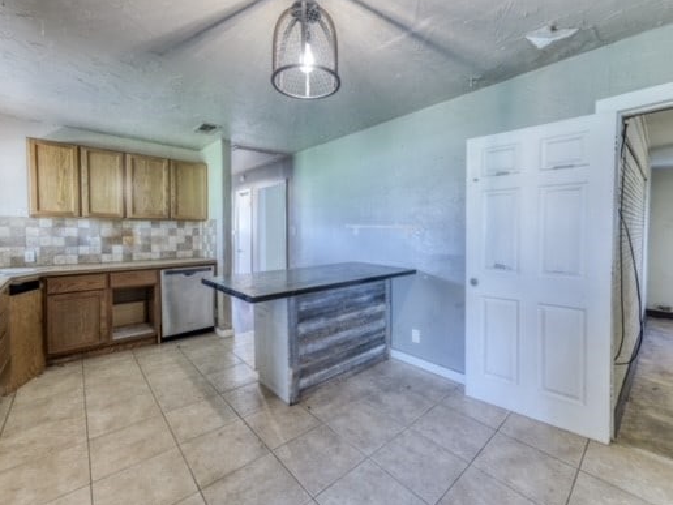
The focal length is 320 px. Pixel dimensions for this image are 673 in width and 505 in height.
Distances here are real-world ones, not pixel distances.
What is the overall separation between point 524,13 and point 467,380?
2.31 metres

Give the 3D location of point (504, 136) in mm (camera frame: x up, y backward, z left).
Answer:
(789, -2178, -1131)

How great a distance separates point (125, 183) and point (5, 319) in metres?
1.65

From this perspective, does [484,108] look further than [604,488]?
Yes

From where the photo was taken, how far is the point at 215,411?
2.20 meters

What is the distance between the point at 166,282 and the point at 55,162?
1.52 meters

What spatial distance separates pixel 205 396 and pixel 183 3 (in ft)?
8.04

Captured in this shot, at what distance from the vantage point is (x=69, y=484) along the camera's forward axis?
1554 mm

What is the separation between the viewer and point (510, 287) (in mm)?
2202

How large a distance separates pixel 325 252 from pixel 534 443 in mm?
2609

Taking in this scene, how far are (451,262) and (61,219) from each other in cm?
384

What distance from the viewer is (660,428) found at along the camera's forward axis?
82.8 inches

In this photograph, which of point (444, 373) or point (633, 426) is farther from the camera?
point (444, 373)

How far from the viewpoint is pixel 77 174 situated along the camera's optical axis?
3083 mm

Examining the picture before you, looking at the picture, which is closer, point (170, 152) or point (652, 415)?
point (652, 415)

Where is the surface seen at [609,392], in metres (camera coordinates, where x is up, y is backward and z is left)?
(-0.80, -1.89, -1.57)

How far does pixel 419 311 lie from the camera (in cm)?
293

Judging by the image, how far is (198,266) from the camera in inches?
140

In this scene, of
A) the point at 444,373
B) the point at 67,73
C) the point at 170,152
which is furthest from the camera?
the point at 170,152

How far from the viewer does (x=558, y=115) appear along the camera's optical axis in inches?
82.6

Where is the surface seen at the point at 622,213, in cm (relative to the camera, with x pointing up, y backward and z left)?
(28, -231, -202)

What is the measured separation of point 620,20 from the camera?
5.38 ft

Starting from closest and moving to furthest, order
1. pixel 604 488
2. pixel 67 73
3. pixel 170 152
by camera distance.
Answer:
pixel 604 488 < pixel 67 73 < pixel 170 152
